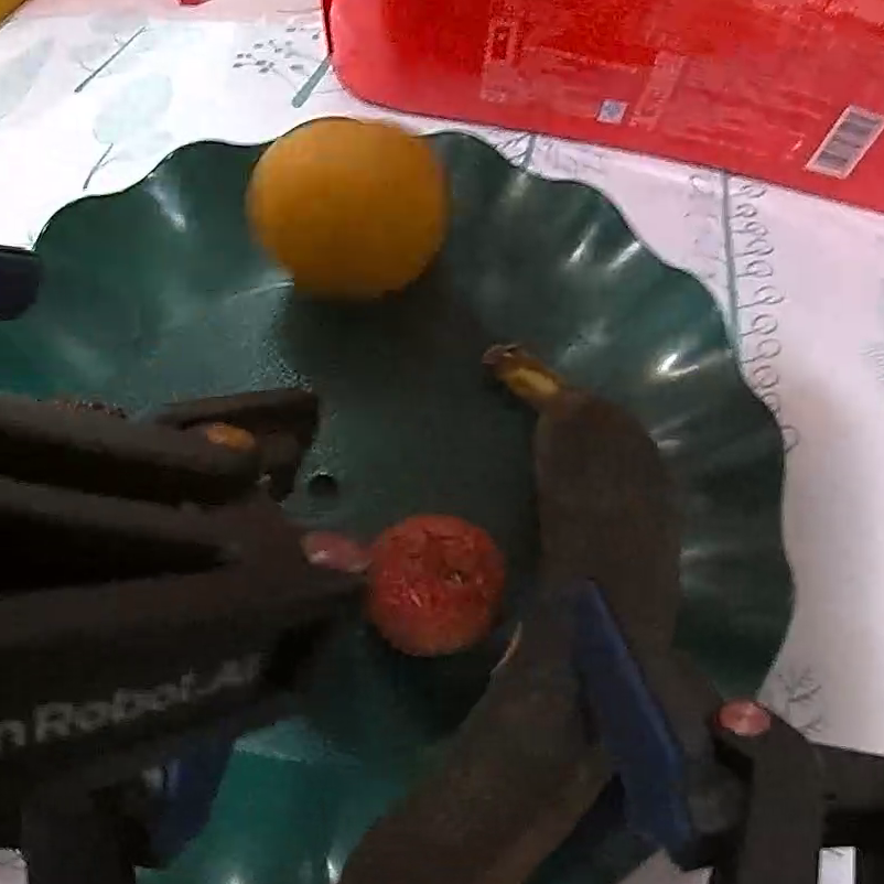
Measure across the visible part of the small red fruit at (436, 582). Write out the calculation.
True span ≈ 3.0 cm
Edge pixels: (434, 654), (438, 515)
Span in pixels = sqrt((438 - 434)^2 + (654 - 515)^2) = 139 px
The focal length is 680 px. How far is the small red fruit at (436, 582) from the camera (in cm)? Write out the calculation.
Depth = focal length * true span / span in pixels = 680 * 3.0 / 139 = 14.7 cm
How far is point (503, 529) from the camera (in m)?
0.167
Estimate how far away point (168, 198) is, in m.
0.199
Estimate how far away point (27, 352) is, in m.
0.175
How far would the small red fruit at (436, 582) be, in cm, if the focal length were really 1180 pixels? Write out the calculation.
Depth = focal length * true span / span in pixels = 1180 * 3.0 / 139 = 25.5 cm
